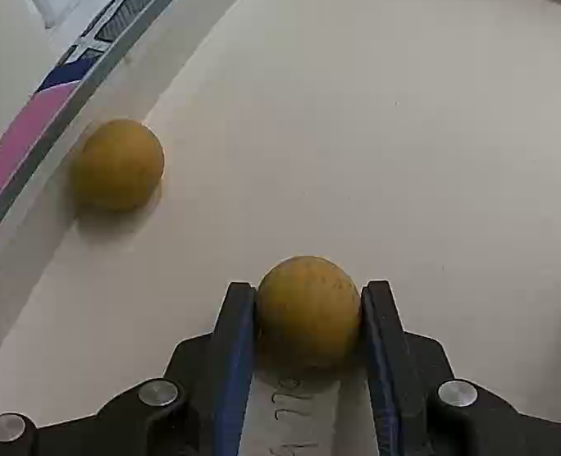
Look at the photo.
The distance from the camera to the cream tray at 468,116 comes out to 16.2 cm.
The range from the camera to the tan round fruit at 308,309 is 11.0 cm.
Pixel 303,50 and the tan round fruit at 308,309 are 10.9 cm apart.
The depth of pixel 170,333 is 13.5 cm.
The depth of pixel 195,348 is 9.8 cm.
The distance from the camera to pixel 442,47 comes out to 17.7 cm.
